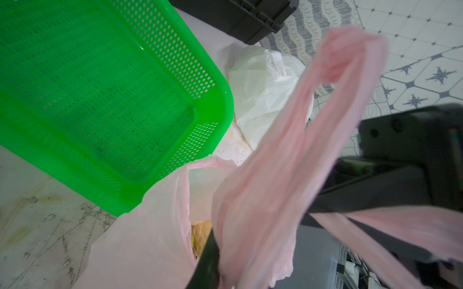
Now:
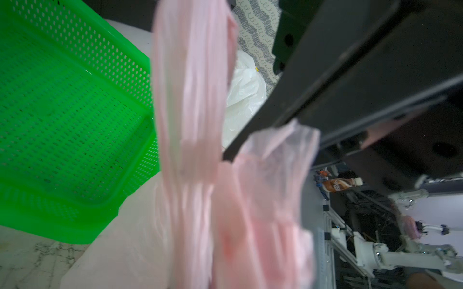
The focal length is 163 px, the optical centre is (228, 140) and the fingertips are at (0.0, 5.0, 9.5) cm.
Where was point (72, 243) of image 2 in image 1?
[107, 211]
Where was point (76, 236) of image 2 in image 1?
[111, 206]
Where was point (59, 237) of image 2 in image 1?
[98, 203]
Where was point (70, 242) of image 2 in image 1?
[106, 210]
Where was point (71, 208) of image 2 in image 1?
[114, 179]
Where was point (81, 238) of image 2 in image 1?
[115, 209]
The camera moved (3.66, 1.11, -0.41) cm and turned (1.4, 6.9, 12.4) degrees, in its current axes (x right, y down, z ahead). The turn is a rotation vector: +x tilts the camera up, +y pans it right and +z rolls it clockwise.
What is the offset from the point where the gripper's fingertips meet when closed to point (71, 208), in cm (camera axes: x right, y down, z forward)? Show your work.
In image 1: (114, 179)
Lens distortion: small
With the camera's turn undone = (114, 179) rotated by (-1.4, -6.9, -12.4) degrees = (94, 216)
Parallax in x = 94 - 71 = 23 px
Pixels from centre = 94 - 228 = -134 px
Depth = (focal length * move right - pixels from centre * move ahead) / parallax = (163 * 3.66 - (-134) * (-0.41)) / 23 = (596.58 - 54.94) / 23 = 541.64 / 23 = 23.5 cm
Right of the camera ~ -22.7 cm
Down from the camera ~ 9.3 cm
From the fingertips = (right, down, depth) - fingertips = (-22.7, 9.3, 23.5) - (0.0, 5.0, 9.5) = (-22.7, 4.3, 14.0) cm
Between the fingers? no
